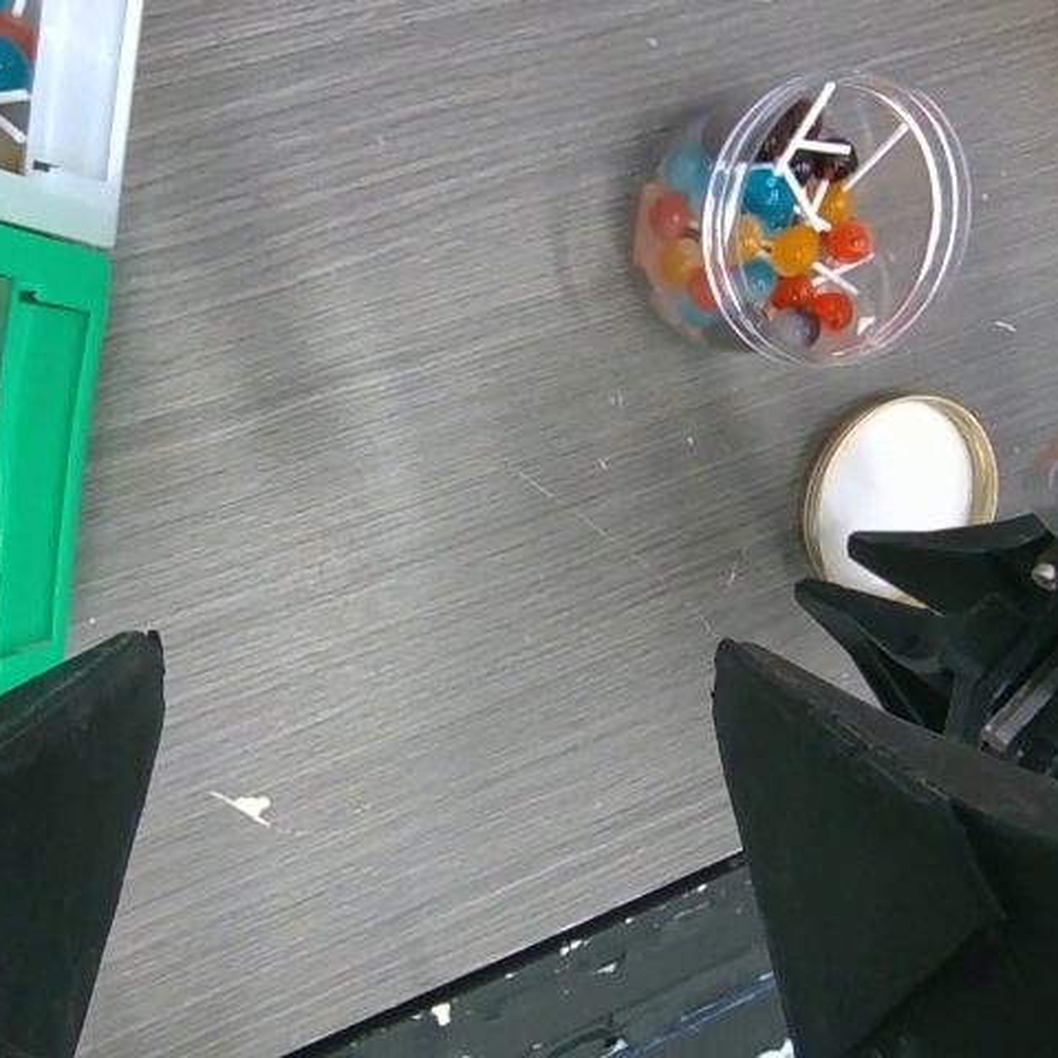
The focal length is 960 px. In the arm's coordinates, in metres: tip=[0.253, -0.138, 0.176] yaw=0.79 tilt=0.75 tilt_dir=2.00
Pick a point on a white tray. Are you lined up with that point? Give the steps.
White tray: pixel (58, 199)
Where the gripper would land if lowered vertically: (286, 503)
Offset right in the image ≈ -0.058 m
Offset up in the image ≈ 0.082 m
Image right, in the arm's axes = (cos(yaw), sin(yaw)) = (cos(0.79), sin(0.79)) = (0.704, 0.710)
Image up, in the arm's axes = (-sin(yaw), cos(yaw)) = (-0.710, 0.704)
Move = offset right * image right + offset up * image up = -0.058 * (0.704, 0.710) + 0.082 * (-0.710, 0.704) = (-0.099, 0.017) m
New position = tip + move = (0.253, -0.138) + (-0.099, 0.017) = (0.154, -0.121) m
Length of the move = sqrt((-0.099)^2 + 0.017^2) = 0.100 m
Lined up (within 0.02 m)? 0.100 >= 0.02, so no
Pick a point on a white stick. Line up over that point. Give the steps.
White stick: pixel (902, 131)
Where the gripper would land if lowered vertically: (286, 503)
Offset right in the image ≈ 0.201 m
Offset up in the image ≈ 0.119 m
Image right, in the arm's axes = (cos(yaw), sin(yaw)) = (cos(0.79), sin(0.79)) = (0.704, 0.710)
Image up, in the arm's axes = (-sin(yaw), cos(yaw)) = (-0.710, 0.704)
Move = offset right * image right + offset up * image up = 0.201 * (0.704, 0.710) + 0.119 * (-0.710, 0.704) = (0.057, 0.226) m
New position = tip + move = (0.253, -0.138) + (0.057, 0.226) = (0.310, 0.088) m
Length of the move = sqrt(0.057^2 + 0.226^2) = 0.233 m
Lined up before the move (within 0.02 m)? 0.233 >= 0.02, so no
